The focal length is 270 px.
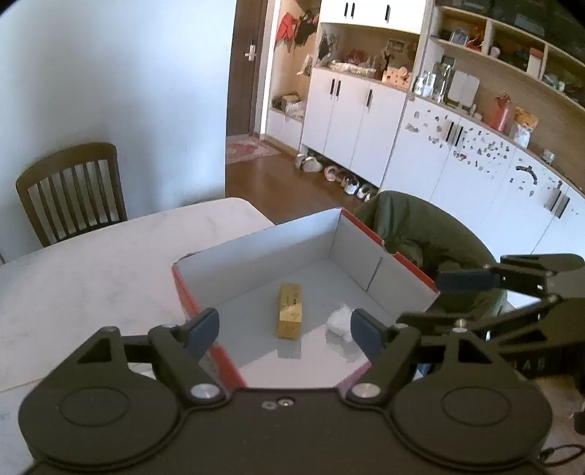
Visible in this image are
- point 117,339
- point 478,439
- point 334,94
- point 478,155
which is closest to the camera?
point 478,439

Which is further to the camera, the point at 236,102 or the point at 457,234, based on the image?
the point at 236,102

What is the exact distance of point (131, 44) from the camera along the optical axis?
70.6 cm

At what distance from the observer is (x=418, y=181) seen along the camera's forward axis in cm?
173.0

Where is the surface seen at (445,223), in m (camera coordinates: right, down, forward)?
(0.407, -0.069, 0.621)

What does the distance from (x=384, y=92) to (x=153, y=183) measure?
5.443 ft

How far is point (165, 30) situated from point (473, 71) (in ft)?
6.38

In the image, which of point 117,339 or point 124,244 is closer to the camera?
point 117,339

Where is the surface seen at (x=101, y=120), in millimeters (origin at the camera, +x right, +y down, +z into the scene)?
(-767, -535, 838)

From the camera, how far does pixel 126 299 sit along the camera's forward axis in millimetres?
372

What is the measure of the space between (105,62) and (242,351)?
1.14 m

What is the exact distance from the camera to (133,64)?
76.9 cm

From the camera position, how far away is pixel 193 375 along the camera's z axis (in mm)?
66

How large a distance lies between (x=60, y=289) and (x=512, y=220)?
200.8 cm

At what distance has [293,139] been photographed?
8.751ft

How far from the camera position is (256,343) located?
0.35m

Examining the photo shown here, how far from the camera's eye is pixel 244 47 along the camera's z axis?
230.9cm

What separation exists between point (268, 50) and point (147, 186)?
7.265ft

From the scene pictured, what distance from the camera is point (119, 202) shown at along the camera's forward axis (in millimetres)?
974

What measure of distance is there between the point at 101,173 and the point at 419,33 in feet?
6.73

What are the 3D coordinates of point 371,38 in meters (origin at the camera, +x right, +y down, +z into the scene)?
(0.746, -1.883, 1.798)

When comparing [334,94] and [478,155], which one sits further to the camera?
[334,94]

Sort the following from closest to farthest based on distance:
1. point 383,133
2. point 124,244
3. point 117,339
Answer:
1. point 117,339
2. point 124,244
3. point 383,133
